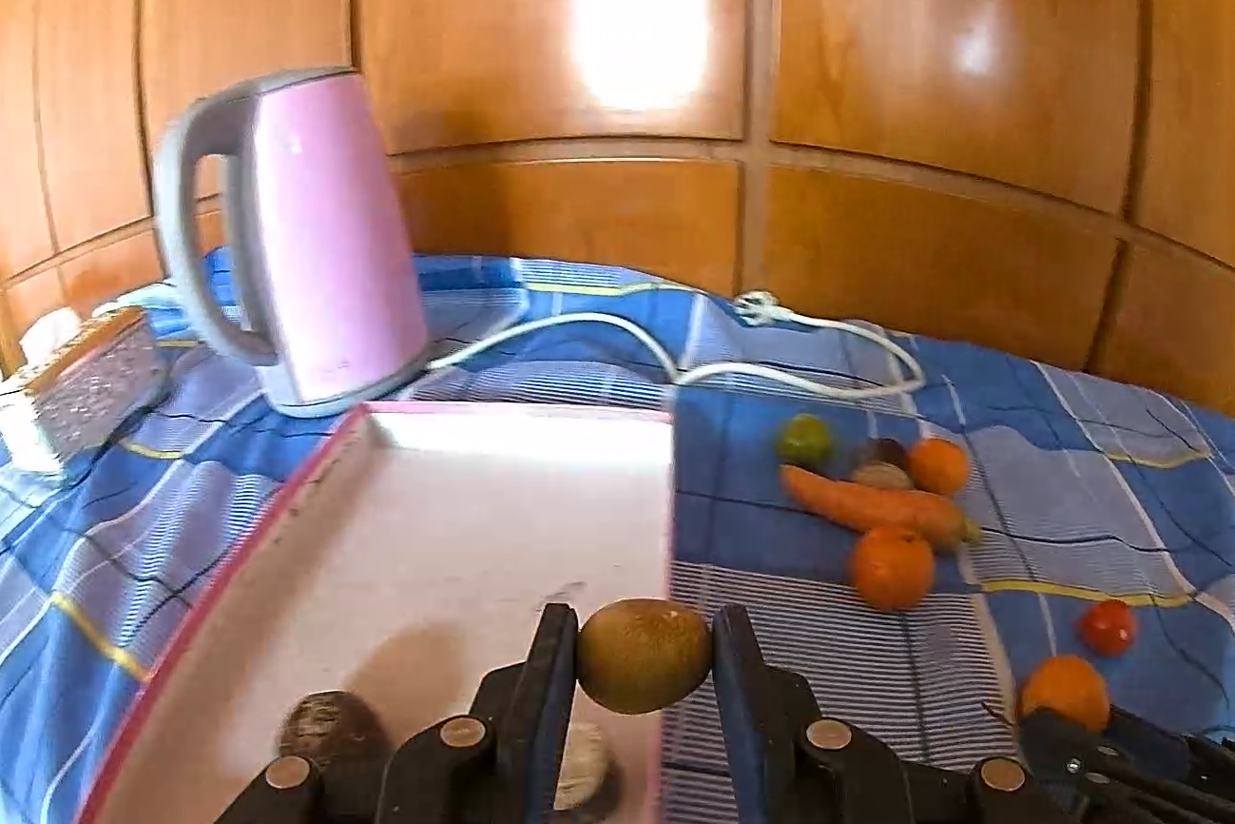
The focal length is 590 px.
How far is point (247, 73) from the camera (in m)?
0.43
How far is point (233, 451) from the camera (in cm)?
34.1
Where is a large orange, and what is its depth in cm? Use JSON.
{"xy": [892, 566], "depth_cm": 23.6}
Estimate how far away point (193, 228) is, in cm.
24.6
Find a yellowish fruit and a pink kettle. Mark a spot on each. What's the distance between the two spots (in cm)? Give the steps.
Yellowish fruit: pixel (644, 652), depth ~ 11.0 cm
Pink kettle: pixel (326, 286), depth ~ 33.5 cm
Gap in the image plane ~ 26.1 cm
Depth gap = 33.5 - 11.0 = 22.5 cm
Straight-line distance = sqrt(gap in the image plane**2 + depth gap**2) = sqrt(26.1**2 + 22.5**2) = 34.5 cm
